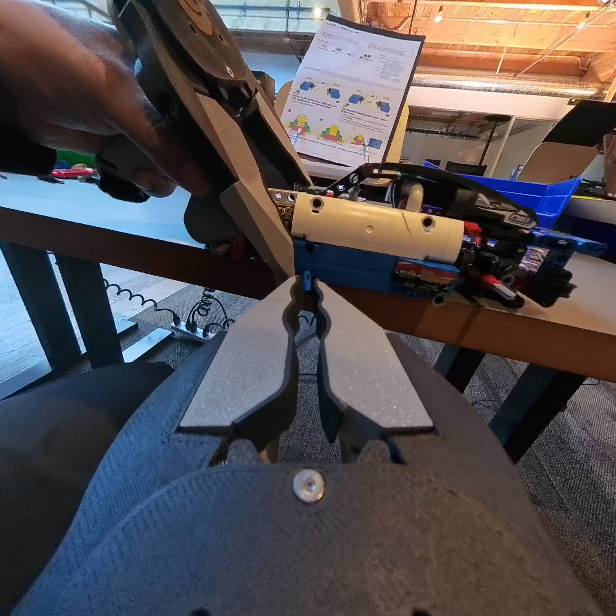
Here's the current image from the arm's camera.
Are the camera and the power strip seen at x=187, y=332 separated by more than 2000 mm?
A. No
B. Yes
A
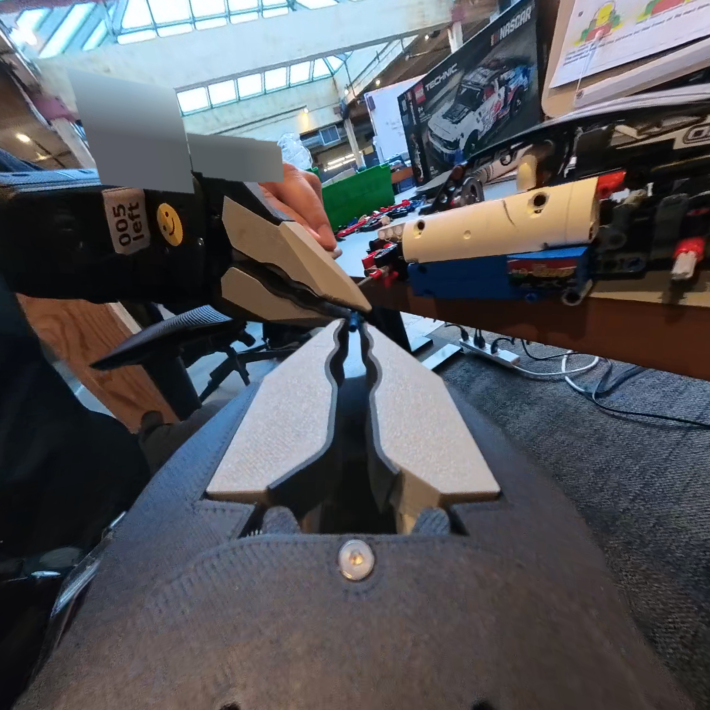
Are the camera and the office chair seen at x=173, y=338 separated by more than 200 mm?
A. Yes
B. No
A
